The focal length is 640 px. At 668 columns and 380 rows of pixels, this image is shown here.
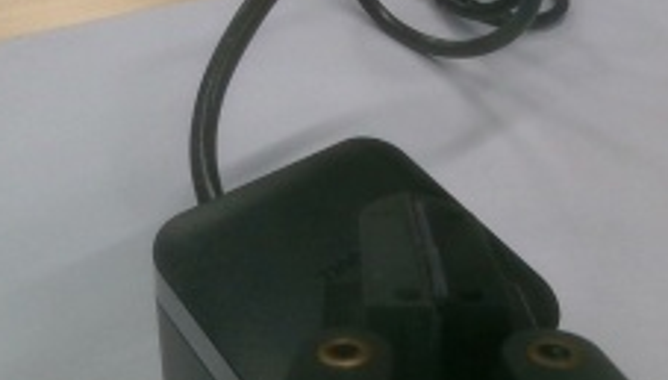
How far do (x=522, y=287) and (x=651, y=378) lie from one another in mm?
108

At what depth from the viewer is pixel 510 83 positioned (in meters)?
0.267

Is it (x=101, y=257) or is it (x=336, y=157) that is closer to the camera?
(x=336, y=157)

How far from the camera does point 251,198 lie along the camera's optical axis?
0.123 m

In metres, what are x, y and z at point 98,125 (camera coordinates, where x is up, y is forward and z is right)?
(0.021, 0.209, -0.076)

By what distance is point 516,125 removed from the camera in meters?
0.249

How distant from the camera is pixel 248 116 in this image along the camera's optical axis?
8.83 inches

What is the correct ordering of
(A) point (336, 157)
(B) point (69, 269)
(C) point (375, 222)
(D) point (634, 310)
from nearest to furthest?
(C) point (375, 222) → (A) point (336, 157) → (B) point (69, 269) → (D) point (634, 310)

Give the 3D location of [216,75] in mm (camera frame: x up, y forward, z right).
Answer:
(31, 175, -32)

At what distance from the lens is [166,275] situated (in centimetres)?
11.0

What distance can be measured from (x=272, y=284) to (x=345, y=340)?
0.128 ft

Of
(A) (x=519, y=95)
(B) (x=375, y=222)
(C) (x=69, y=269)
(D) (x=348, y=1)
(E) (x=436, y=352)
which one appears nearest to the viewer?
(E) (x=436, y=352)

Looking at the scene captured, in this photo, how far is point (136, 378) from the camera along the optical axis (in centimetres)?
15.4

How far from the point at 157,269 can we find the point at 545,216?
14.8 cm

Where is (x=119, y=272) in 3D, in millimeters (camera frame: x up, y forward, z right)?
(-22, 173, -58)

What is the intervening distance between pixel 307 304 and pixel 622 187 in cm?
17.3

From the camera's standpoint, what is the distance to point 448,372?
0.251 feet

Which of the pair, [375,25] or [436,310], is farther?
[375,25]

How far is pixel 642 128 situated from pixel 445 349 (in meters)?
0.223

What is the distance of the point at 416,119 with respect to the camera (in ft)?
0.787

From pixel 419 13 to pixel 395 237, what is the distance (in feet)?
0.719

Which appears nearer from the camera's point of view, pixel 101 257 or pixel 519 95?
pixel 101 257

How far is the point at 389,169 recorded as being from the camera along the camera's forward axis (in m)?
0.132
